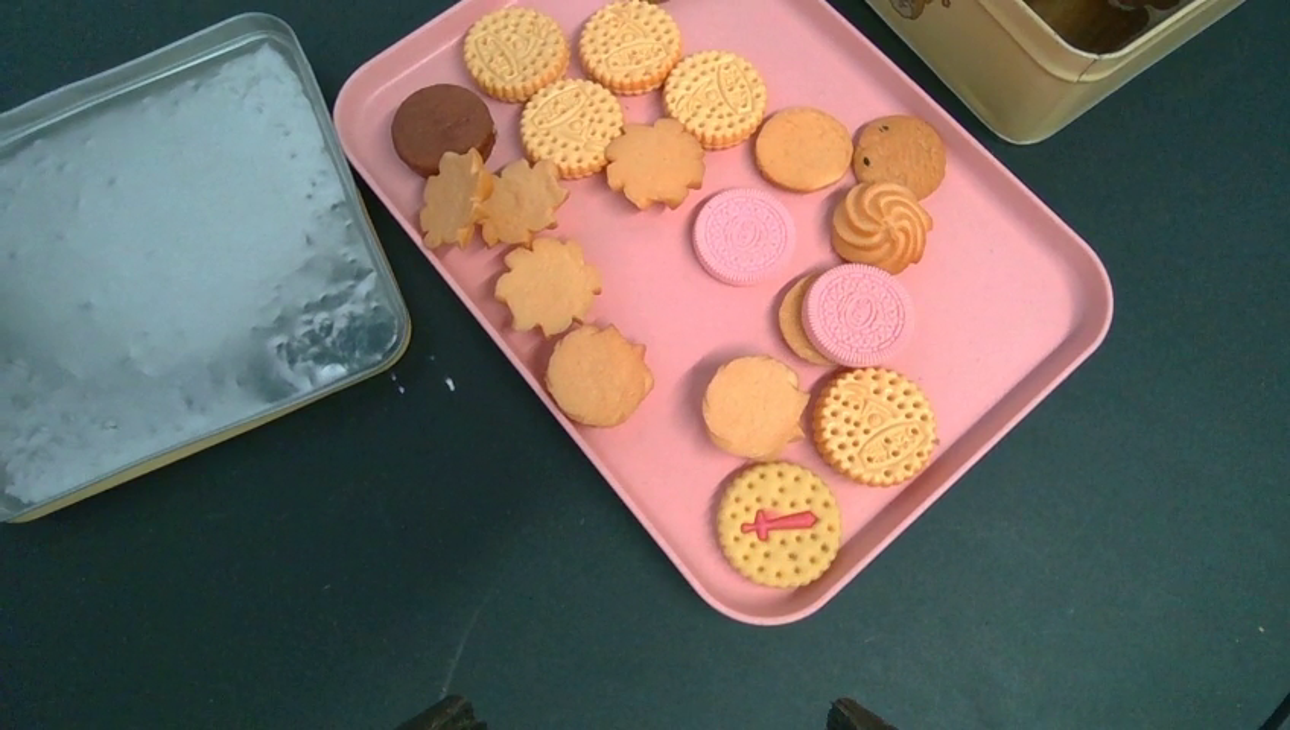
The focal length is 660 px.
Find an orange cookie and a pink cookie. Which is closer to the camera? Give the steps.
Orange cookie: pixel (755, 399), depth ≈ 25.8 cm
Pink cookie: pixel (741, 224), depth ≈ 28.5 cm
Comparison: 25.8 < 28.5
Answer: orange cookie
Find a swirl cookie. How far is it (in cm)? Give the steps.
Location: (880, 216)
Edge pixels: (834, 212), (925, 237)
Size in pixels = √((925 - 834)² + (237 - 212)²) = 94 px
Real size ≈ 3.9 cm
Distance from the camera = focal length · real size / size in pixels = 660 · 3.9 / 94 = 27.4 cm
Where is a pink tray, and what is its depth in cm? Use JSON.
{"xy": [1009, 288], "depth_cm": 28.3}
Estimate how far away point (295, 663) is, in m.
0.250
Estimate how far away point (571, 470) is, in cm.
26.8
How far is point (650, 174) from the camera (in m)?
0.284
